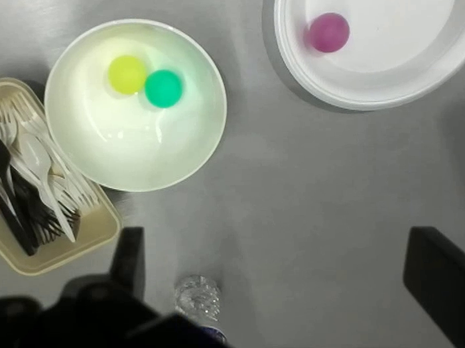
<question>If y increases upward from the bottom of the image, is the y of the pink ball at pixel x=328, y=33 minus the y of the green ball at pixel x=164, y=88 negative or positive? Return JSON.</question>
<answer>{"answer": "positive"}</answer>
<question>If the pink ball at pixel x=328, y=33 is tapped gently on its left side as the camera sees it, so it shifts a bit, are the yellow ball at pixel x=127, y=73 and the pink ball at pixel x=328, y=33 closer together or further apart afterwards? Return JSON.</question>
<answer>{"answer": "further apart"}</answer>
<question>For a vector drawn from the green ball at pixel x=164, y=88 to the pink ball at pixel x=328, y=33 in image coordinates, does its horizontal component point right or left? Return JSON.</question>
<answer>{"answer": "right"}</answer>
